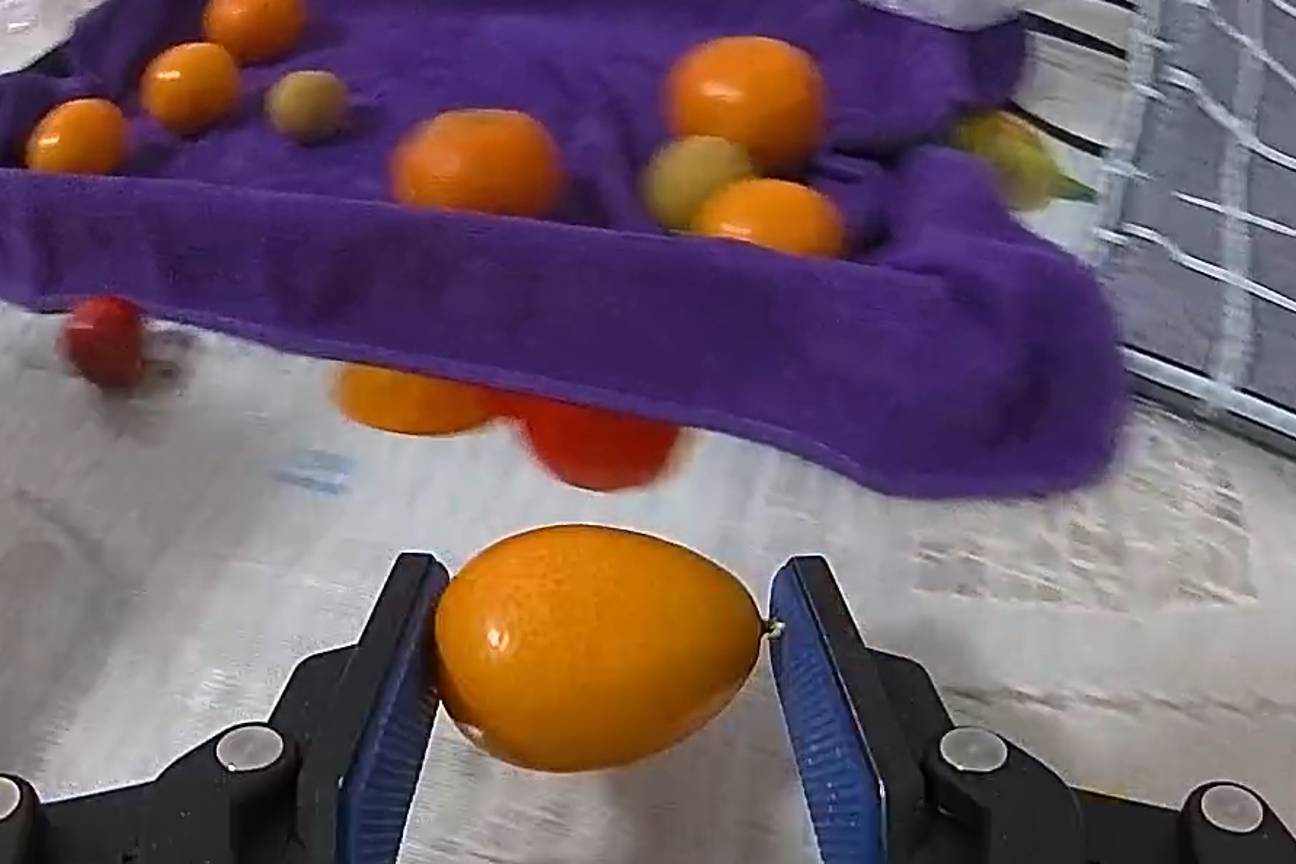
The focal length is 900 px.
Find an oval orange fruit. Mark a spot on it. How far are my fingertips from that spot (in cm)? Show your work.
Where the fingertips would meet: at (618, 597), depth ≈ 12.9 cm
Oval orange fruit: at (751, 92), depth ≈ 22.9 cm
Forward = object depth - fingertip depth = 22.9 - 12.9 = 10.0 cm
Right of the fingertips ≈ 3.6 cm
Down from the fingertips ≈ -10.5 cm
Straight-line distance = √(forward² + right² + down²) = √(10.0² + 3.6² + (-10.5)²) = 14.9 cm
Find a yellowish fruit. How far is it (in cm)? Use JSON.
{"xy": [581, 643], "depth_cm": 9.7}
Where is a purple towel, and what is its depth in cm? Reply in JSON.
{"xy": [953, 361], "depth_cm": 16.0}
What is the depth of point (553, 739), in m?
0.096
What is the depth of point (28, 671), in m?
0.142
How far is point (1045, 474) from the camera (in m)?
0.168
